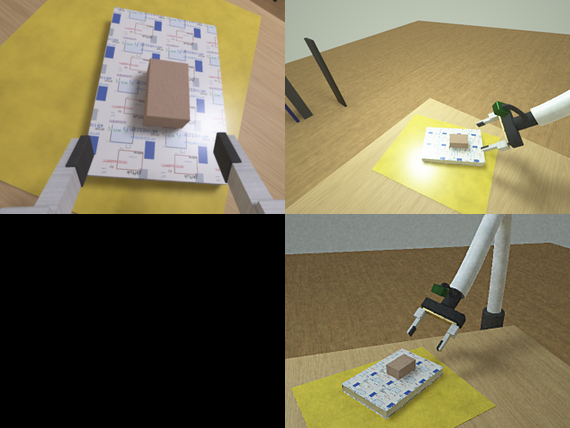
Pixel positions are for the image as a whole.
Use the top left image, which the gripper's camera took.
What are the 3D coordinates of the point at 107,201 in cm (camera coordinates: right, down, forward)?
(-3.5, 9.9, 20.0)

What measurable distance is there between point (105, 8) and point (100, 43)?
0.071 m

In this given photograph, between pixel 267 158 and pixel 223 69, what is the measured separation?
14.1 cm

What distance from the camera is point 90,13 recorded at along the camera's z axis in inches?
11.82

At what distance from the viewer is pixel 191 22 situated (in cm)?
28.5

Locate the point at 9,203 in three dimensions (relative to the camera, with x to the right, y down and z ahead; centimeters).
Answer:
(-12.8, 9.4, 19.4)

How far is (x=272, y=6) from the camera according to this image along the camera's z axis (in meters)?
1.496

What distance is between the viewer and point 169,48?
0.852 ft

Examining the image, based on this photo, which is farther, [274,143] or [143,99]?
[274,143]

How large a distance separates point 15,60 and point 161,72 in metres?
0.189

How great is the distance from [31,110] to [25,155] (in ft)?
0.171

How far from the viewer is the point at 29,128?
222mm

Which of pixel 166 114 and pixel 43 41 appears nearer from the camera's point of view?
pixel 166 114

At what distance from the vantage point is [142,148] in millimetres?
202

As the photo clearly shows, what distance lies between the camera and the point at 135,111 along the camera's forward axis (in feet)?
0.714

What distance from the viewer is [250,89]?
28.0 cm
